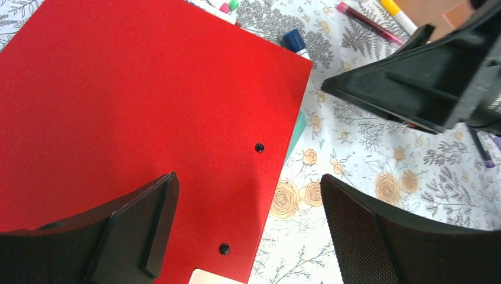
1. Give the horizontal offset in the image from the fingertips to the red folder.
8.1 centimeters to the left.
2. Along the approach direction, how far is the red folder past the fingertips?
That'd be 8.1 centimeters.
